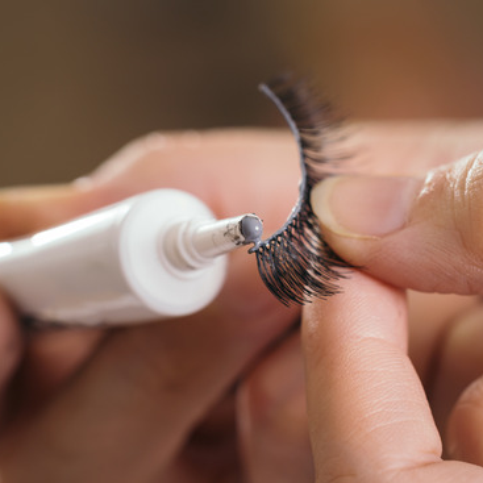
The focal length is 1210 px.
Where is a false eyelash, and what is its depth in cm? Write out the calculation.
Position in the image: (302, 234)
Endpoints: (299, 303), (304, 82)
Size in the image = √((304 - 299)² + (303 - 82)²) = 221 px
Real size ≈ 3.0 cm
Depth = focal length × real size / size in the image = 1210 × 3.0 / 221 = 16.4 cm
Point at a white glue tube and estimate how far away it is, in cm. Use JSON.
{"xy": [92, 263], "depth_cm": 16.9}
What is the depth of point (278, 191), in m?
0.23
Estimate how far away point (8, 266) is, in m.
0.19
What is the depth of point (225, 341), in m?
0.22
